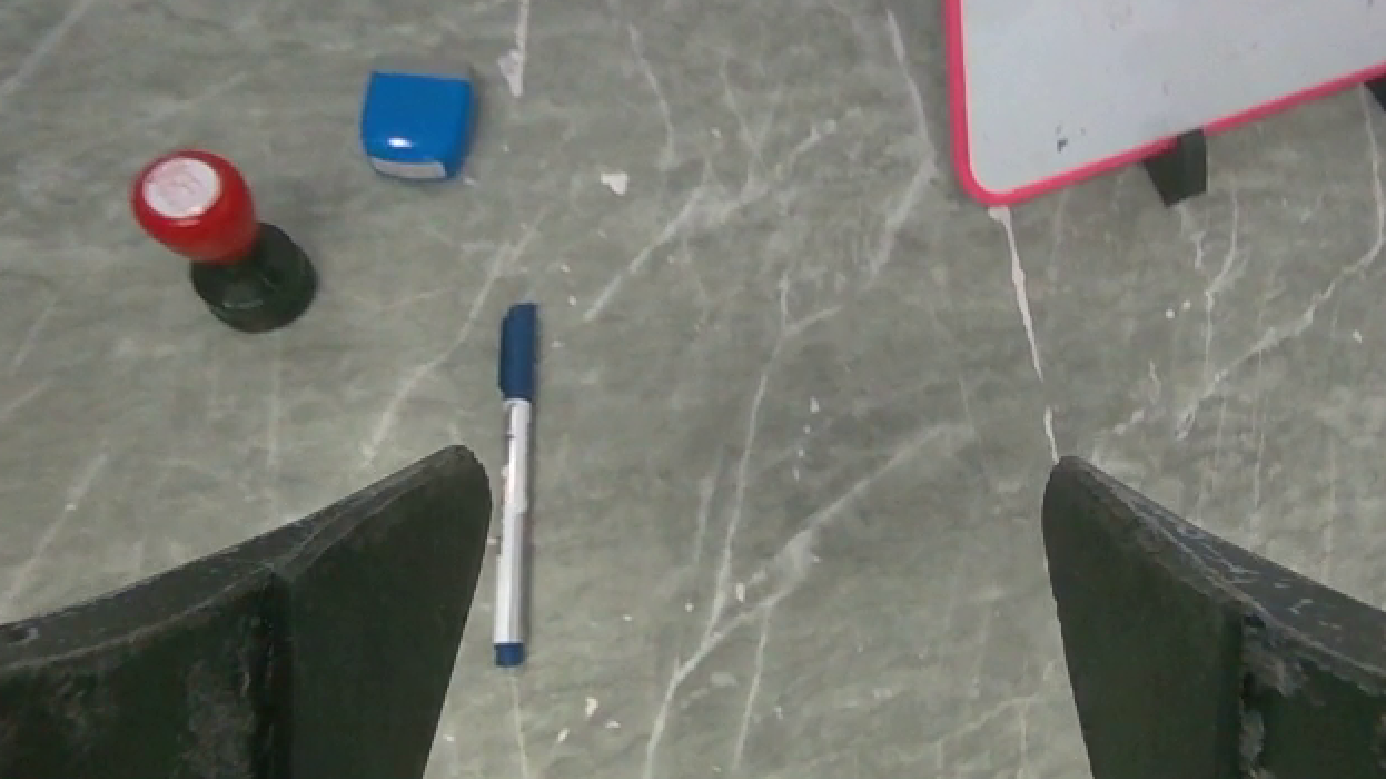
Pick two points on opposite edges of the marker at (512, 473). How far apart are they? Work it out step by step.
True size ≈ 14.1 cm
Endpoints: (505, 666), (520, 304)
Size in the image = √((520 - 505)² + (666 - 304)²) = 362 px
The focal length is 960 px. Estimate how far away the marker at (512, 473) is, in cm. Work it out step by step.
Depth = focal length × true size / size in the image = 960 × 14.1 / 362 = 37.4 cm
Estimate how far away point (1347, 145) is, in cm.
49.5
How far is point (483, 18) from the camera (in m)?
0.46
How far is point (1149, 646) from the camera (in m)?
0.10
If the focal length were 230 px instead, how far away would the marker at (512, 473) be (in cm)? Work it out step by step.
Depth = focal length × true size / size in the image = 230 × 14.1 / 362 = 9.0 cm
